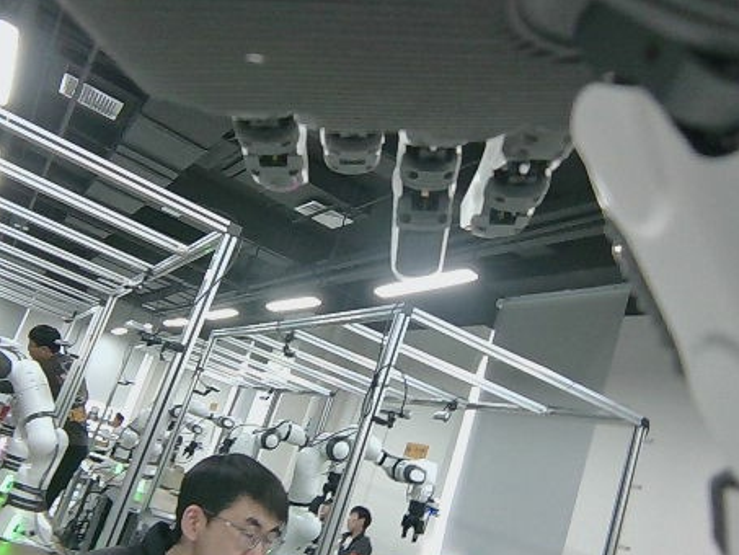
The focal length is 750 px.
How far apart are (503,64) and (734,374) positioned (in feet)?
0.18

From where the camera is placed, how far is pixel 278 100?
0.12 m

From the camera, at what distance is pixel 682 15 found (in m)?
0.08

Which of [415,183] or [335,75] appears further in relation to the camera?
[415,183]

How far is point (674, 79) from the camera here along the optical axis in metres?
0.09

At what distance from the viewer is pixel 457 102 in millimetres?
115

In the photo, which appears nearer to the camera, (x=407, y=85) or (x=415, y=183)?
(x=407, y=85)

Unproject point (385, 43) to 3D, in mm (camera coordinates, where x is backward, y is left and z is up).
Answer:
(-102, -2, 31)

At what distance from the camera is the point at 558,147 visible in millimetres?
194

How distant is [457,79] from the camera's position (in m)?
0.11

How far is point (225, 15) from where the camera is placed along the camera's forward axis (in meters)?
0.10

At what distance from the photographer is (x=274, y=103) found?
0.12 metres

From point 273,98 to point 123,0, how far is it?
27 mm

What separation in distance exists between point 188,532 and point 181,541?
4.8cm

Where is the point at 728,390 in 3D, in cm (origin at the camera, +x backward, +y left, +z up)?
(-11.0, -5.2, -1.6)

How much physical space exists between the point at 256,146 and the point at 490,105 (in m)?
0.11

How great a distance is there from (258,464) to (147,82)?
1421 millimetres

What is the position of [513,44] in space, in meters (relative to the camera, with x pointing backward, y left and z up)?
(-0.102, -0.019, 0.031)

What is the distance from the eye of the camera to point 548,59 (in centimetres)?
10.5

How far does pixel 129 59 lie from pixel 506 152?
0.12 m
